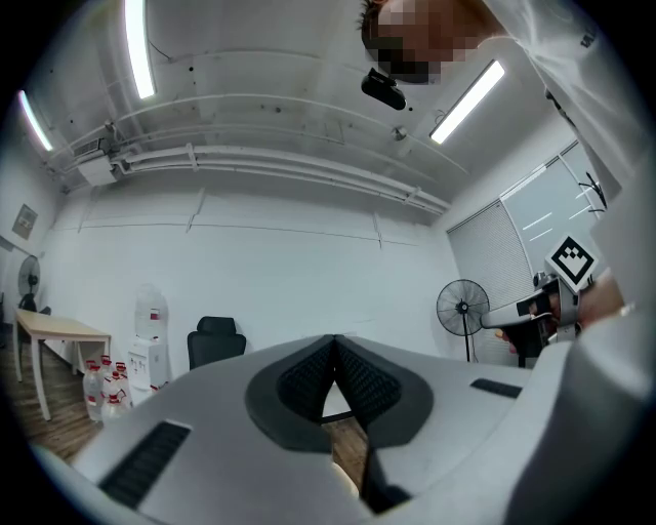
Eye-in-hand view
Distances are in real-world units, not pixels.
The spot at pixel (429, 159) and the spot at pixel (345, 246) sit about 8 feet from each other.
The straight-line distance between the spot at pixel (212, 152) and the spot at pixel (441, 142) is 9 feet.
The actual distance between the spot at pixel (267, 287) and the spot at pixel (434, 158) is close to 12 feet.
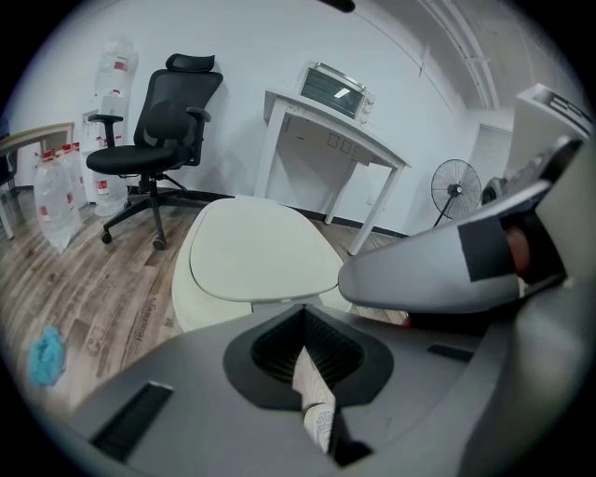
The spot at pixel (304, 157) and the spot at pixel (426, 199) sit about 7 feet from each other.
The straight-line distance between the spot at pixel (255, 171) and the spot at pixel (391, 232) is 6 feet.
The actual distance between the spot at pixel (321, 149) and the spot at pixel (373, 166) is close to 2 feet.
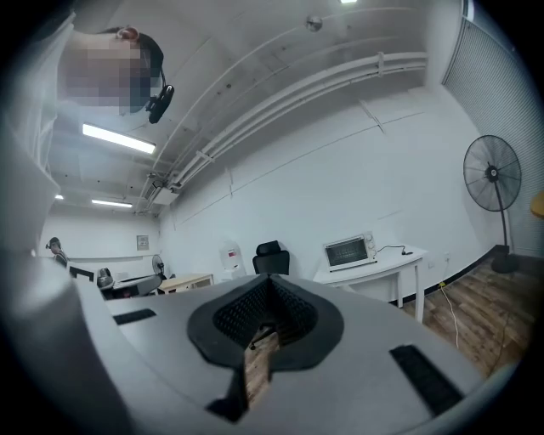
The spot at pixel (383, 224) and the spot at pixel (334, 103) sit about 6 feet from each other.
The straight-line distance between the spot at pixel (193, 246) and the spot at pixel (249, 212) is 6 feet.
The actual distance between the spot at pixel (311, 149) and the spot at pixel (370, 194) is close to 3 feet.
